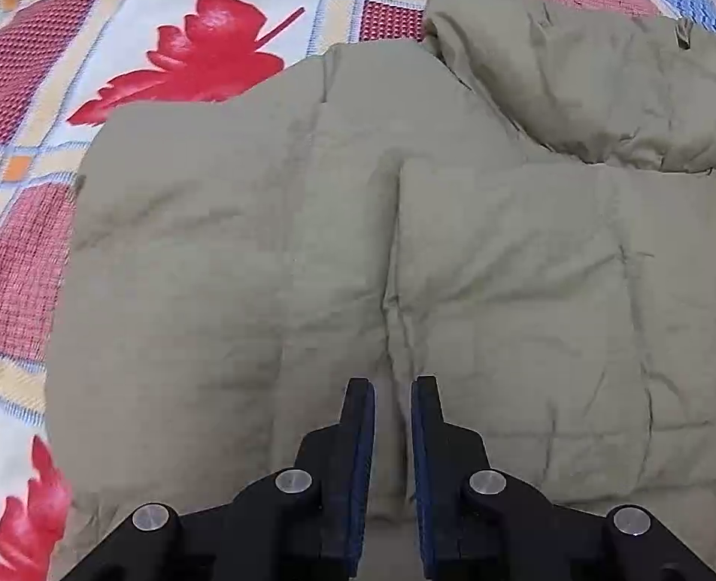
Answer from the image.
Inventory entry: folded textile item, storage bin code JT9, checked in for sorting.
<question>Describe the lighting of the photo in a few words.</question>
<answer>Fairly even, soft lighting</answer>
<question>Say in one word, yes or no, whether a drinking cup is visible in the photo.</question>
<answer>No</answer>
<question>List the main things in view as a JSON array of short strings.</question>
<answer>["folded khaki fabric item", "patterned cloth with red leaves", "black gripper jaws"]</answer>
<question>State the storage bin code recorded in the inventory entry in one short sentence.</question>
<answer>The storage bin code is JT9.</answer>
<question>Does point (533, 74) or point (573, 288) sit farther from the camera?</question>
<answer>Farther: point (533, 74)</answer>
